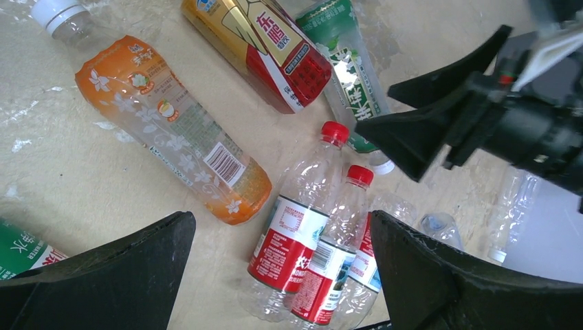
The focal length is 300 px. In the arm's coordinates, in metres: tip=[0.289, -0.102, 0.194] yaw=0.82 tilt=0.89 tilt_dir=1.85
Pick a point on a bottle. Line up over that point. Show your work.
Bottle: pixel (130, 86)
Spot straight below the gripper: (209, 182)
Error right in the picture ≈ -0.056 m
Error up in the picture ≈ 0.075 m
Picture right, in the arm's axes = (cos(yaw), sin(yaw)) = (cos(0.82), sin(0.82)) = (0.682, 0.731)
Picture up, in the arm's axes = (-sin(yaw), cos(yaw)) = (-0.731, 0.682)
Move = error right × picture right + error up × picture up = -0.056 × (0.682, 0.731) + 0.075 × (-0.731, 0.682) = (-0.093, 0.010) m
New position = tip + move = (0.289, -0.102) + (-0.093, 0.010) = (0.196, -0.092) m
Length of the move = √((-0.093)² + 0.010²) = 0.094 m
Lined up already (within 0.02 m)? 0.094 ≥ 0.02, so no
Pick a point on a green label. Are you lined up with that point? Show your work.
Green label: pixel (27, 254)
Spot straight below the gripper: (209, 182)
Error right in the picture ≈ -0.125 m
Error up in the picture ≈ -0.042 m
Picture right, in the arm's axes = (cos(yaw), sin(yaw)) = (cos(0.82), sin(0.82)) = (0.682, 0.731)
Picture up, in the arm's axes = (-sin(yaw), cos(yaw)) = (-0.731, 0.682)
Move = error right × picture right + error up × picture up = -0.125 × (0.682, 0.731) + (-0.042) × (-0.731, 0.682) = (-0.055, -0.120) m
New position = tip + move = (0.289, -0.102) + (-0.055, -0.120) = (0.234, -0.222) m
Length of the move = √((-0.055)² + (-0.120)²) = 0.132 m
Lined up (within 0.02 m)? 0.132 ≥ 0.02, so no
